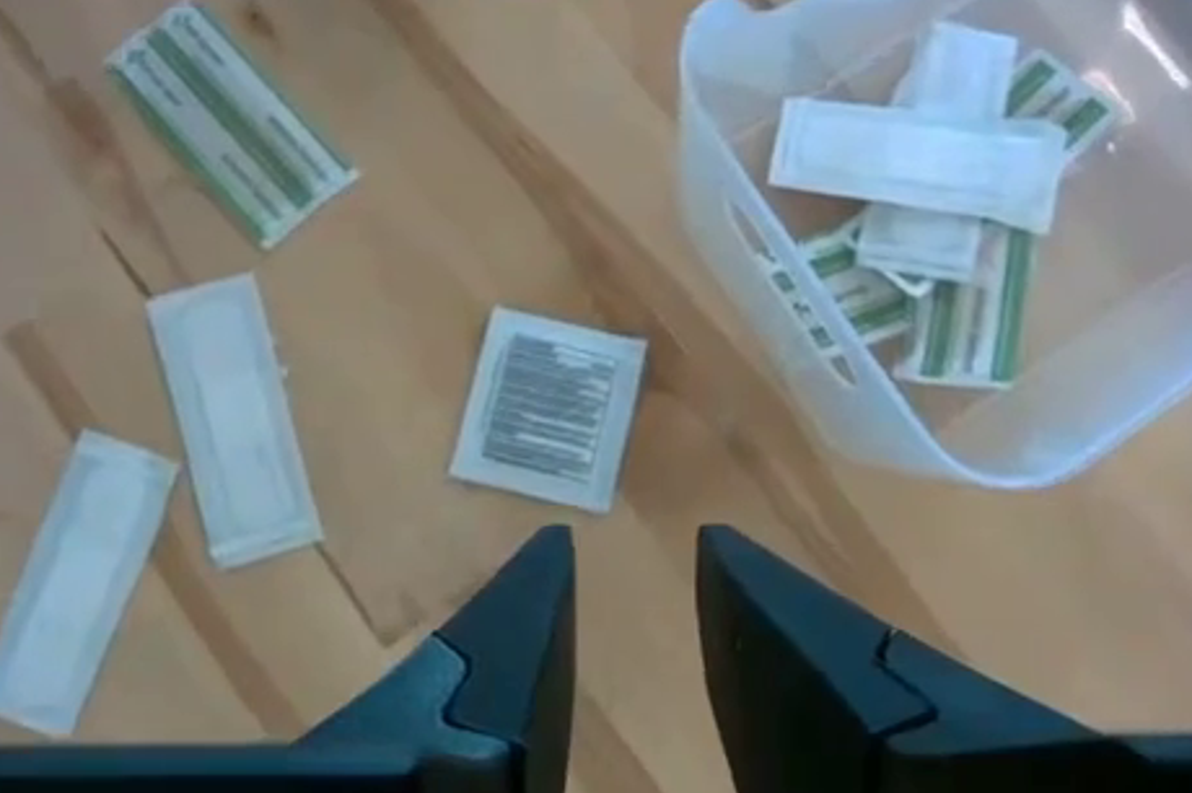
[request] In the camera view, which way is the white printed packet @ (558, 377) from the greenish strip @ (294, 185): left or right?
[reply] right
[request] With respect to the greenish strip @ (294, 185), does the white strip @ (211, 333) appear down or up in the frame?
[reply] down
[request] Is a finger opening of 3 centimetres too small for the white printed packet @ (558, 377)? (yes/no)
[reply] Yes.
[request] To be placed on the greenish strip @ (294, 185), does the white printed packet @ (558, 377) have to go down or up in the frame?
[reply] up
